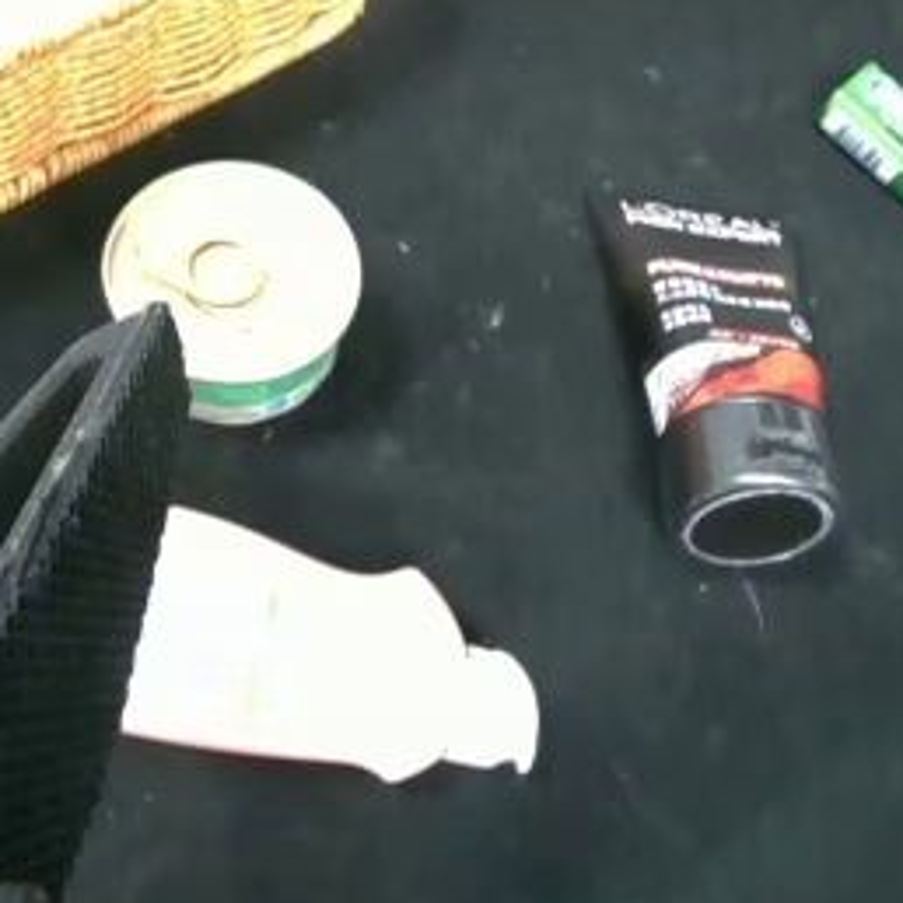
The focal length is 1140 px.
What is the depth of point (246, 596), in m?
0.265
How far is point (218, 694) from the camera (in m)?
0.256
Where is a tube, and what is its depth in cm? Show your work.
Position in the image: (698, 264)
Edges: (646, 389), (809, 350)
Size in the image = √((809 − 646)² + (389 − 350)²) = 168 px
Actual size ≈ 4.8 cm
Distance from the camera = focal length × actual size ÷ size in the image = 1140 × 4.8 ÷ 168 = 32.6 cm
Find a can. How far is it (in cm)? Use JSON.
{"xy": [232, 246], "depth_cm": 29.8}
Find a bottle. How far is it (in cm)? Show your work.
Position in the image: (309, 663)
Edges: (323, 759), (364, 575)
Size in the image = √((364 − 323)² + (759 − 575)²) = 189 px
Actual size ≈ 4.4 cm
Distance from the camera = focal length × actual size ÷ size in the image = 1140 × 4.4 ÷ 189 = 26.5 cm
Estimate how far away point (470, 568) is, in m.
0.312
